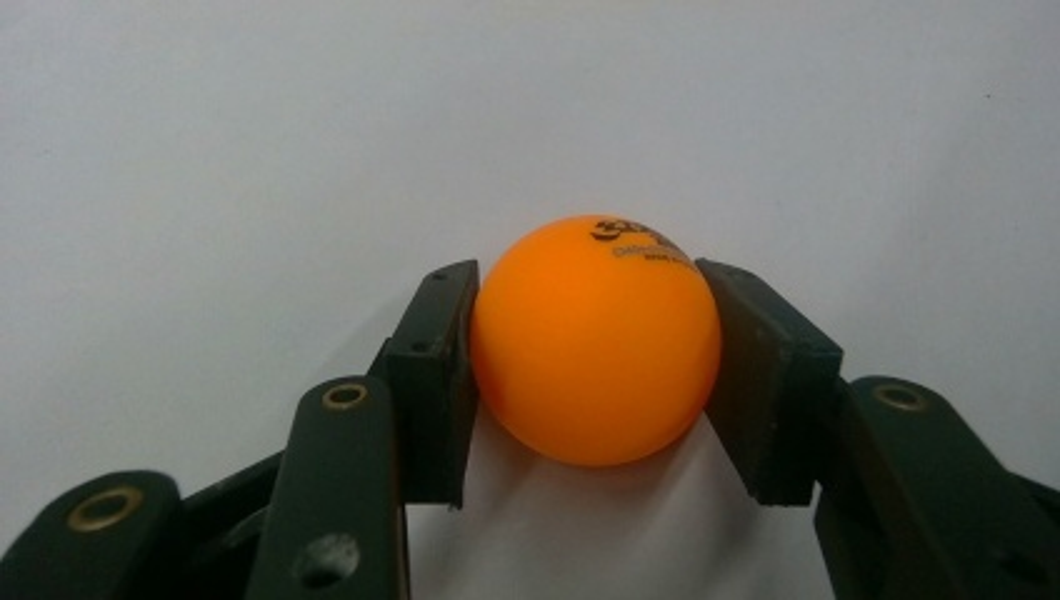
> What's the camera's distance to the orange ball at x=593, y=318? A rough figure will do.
7 centimeters.
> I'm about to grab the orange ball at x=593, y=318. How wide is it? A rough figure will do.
4 centimeters.
